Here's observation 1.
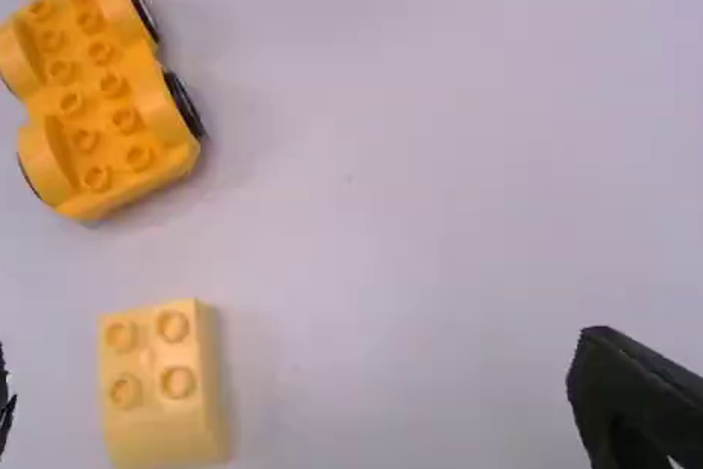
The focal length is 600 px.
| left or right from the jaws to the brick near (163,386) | left |
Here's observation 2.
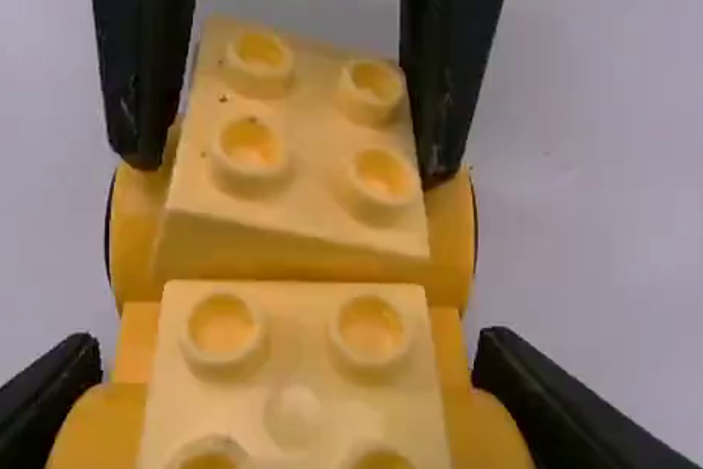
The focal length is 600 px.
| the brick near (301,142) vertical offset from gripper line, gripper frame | up: 1.5 inches |
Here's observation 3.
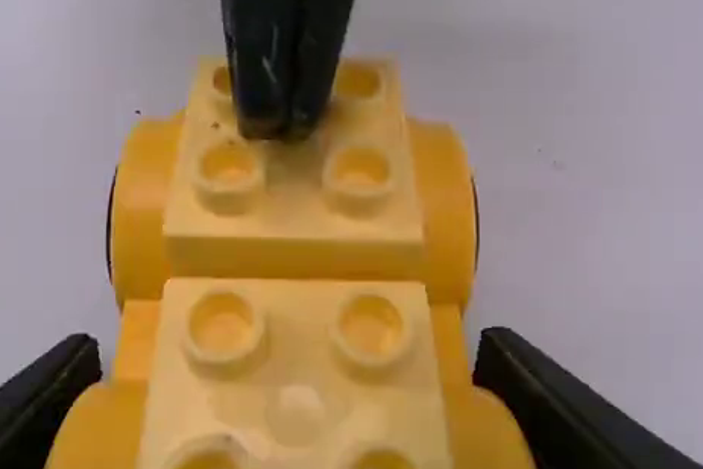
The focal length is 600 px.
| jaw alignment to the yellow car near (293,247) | right: 0.0 inches, then up: 1.2 inches |
